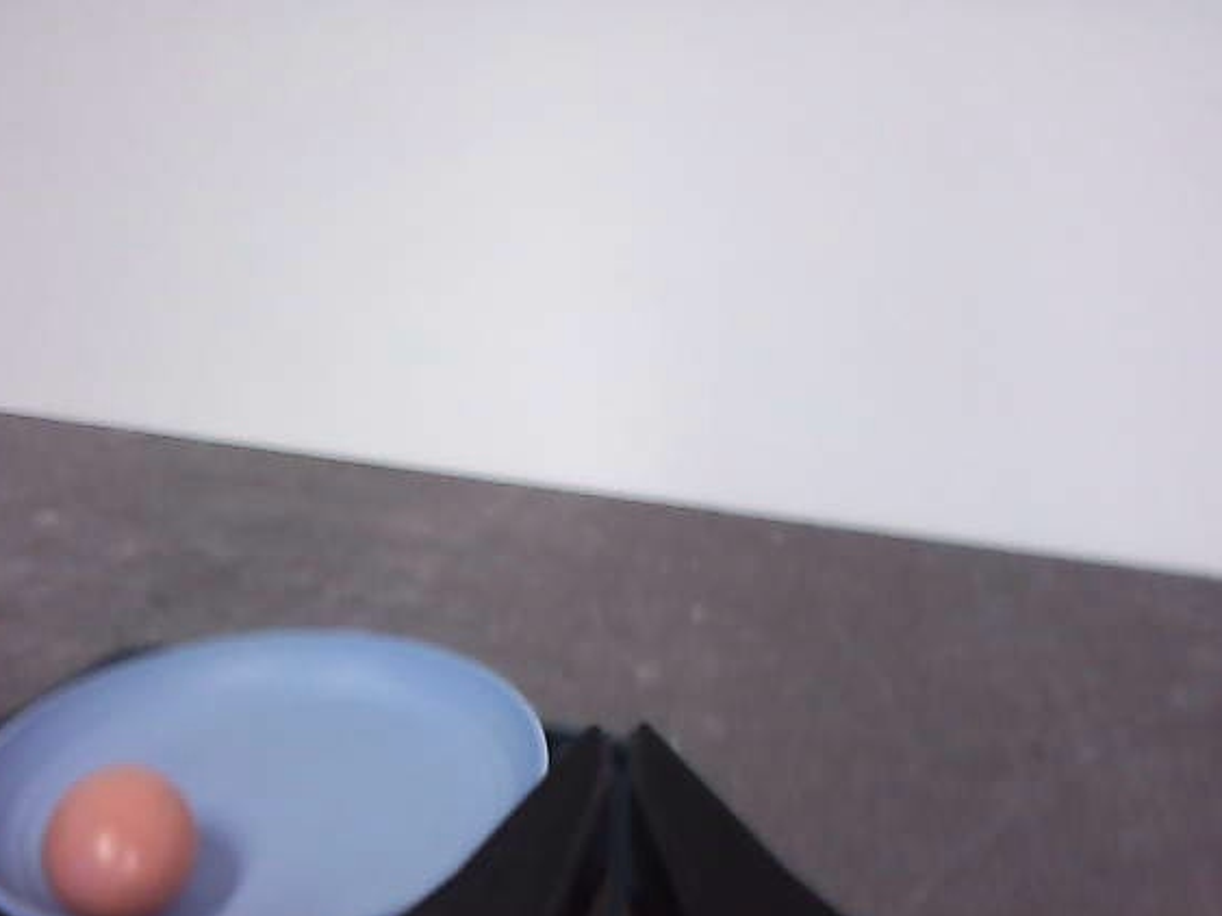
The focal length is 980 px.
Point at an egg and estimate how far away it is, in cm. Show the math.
Position in the image: (122, 830)
Endpoints: (84, 777), (153, 915)
Size in the image = sqrt((153 - 84)^2 + (915 - 777)^2) = 154 px
Actual size: about 4.9 cm
Depth = focal length * actual size / size in the image = 980 * 4.9 / 154 = 31.2 cm
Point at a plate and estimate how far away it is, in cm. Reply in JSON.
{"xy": [344, 765], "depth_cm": 39.4}
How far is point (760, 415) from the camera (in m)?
0.724
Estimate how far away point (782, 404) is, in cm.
71.8
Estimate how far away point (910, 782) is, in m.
0.429
